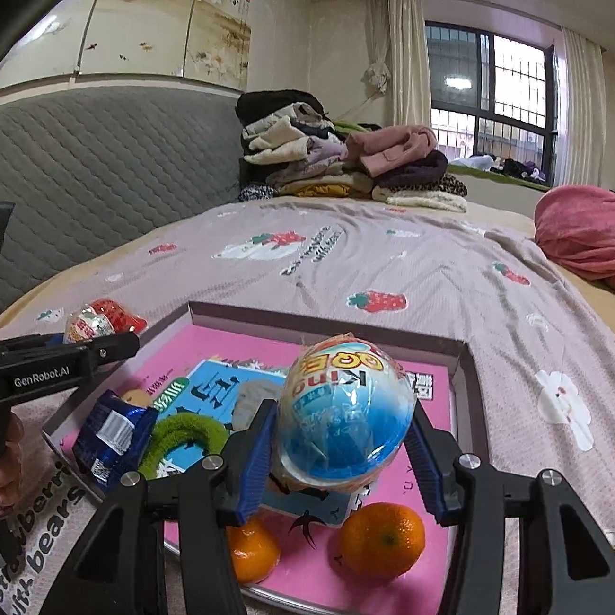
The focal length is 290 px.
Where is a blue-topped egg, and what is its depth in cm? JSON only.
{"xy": [345, 411], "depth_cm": 9.0}
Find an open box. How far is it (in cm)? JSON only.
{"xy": [467, 373], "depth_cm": 22.6}
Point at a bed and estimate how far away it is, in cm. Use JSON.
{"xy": [439, 266], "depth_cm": 46.0}
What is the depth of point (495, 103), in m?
2.152
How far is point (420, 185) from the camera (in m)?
1.010
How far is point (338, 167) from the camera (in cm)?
110.7
